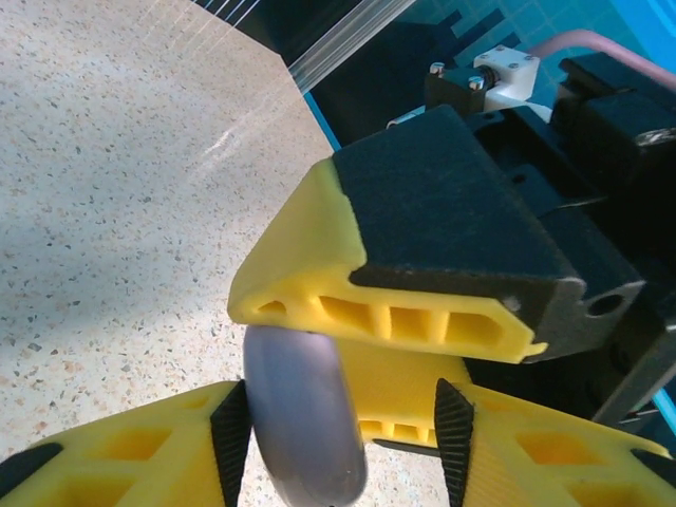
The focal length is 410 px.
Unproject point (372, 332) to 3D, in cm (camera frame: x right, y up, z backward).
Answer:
(0.7, -1.6, -8.3)

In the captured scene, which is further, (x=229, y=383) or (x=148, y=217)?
(x=148, y=217)

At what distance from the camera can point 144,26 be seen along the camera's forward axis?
1.214ft

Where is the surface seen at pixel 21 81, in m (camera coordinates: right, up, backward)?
(-0.181, 0.098, -0.233)

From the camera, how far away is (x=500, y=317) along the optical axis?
7.1cm

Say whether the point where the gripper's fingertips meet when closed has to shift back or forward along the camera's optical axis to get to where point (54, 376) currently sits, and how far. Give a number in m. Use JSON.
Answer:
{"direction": "forward", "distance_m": 0.079}

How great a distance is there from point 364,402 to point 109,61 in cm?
32.0

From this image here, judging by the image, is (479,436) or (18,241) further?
(18,241)

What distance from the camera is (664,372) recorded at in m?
0.081

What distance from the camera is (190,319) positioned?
246mm

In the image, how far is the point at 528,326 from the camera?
0.071m

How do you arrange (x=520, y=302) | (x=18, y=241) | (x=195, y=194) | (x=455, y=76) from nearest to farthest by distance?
1. (x=520, y=302)
2. (x=455, y=76)
3. (x=18, y=241)
4. (x=195, y=194)

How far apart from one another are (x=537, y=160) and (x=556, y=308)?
0.045 meters

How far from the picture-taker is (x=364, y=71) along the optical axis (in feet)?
2.225

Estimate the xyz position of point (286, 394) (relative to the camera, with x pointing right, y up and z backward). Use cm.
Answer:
(-1.0, -2.8, -8.2)

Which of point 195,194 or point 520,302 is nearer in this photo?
point 520,302

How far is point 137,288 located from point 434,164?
197 millimetres

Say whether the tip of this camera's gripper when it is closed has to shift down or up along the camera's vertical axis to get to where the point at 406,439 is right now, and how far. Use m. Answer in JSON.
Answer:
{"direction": "down", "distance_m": 0.021}

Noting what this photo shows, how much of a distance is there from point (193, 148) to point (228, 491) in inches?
12.09

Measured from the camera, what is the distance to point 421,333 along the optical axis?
81 millimetres

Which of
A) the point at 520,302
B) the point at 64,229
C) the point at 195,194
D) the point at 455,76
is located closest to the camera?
the point at 520,302

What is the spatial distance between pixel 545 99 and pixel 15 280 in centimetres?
62.5

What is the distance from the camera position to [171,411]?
7.6 cm

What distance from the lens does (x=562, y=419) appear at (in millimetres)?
74

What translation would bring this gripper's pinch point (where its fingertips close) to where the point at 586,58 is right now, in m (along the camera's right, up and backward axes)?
(0.058, 0.081, -0.004)

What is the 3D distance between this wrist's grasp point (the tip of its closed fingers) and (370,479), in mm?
252
